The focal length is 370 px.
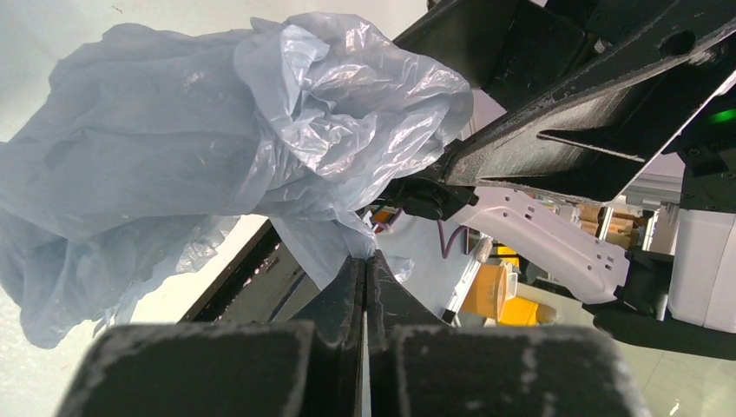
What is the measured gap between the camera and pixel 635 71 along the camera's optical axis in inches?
4.57

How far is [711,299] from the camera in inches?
12.81

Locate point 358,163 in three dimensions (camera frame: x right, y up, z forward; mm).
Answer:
(-4, 15, 124)

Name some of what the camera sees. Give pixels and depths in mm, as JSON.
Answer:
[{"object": "bag", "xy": [217, 140], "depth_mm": 110}]

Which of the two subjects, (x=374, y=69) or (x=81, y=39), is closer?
(x=374, y=69)

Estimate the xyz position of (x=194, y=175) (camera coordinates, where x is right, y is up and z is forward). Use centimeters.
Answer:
(-5.3, 1.0, 11.3)

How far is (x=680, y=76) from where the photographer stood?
0.130m

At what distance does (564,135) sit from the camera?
0.132 m

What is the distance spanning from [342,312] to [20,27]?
0.864 feet

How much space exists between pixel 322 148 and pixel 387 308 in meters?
0.053

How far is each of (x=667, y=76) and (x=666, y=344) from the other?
0.371 meters

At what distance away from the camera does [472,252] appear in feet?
2.967

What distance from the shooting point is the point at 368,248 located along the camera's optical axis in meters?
0.131

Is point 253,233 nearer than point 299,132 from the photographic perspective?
No

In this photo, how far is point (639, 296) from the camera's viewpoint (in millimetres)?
393

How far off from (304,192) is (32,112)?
21.4cm

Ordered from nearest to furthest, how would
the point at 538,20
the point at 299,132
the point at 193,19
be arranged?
the point at 299,132 → the point at 538,20 → the point at 193,19

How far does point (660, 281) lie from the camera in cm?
39.8
